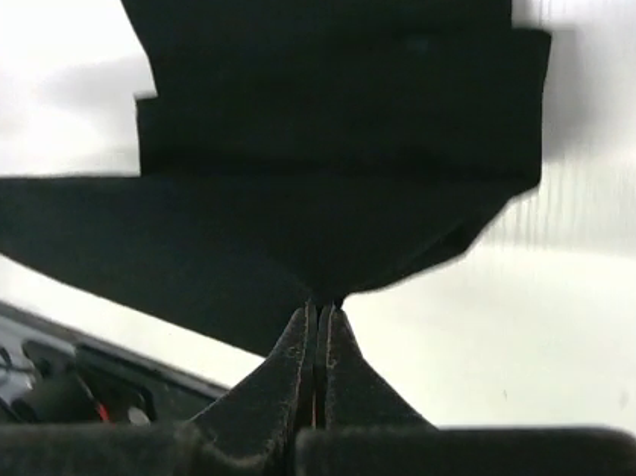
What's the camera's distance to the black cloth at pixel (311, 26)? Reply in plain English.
Roughly 307mm from the viewpoint.
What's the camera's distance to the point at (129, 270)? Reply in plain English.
Roughly 252mm from the viewpoint.
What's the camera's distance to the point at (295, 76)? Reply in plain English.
Roughly 322mm from the viewpoint.
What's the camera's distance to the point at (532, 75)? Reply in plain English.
Roughly 252mm from the viewpoint.
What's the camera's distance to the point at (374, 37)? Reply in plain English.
Roughly 289mm from the viewpoint.
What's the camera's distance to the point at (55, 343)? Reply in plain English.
Roughly 610mm from the viewpoint.
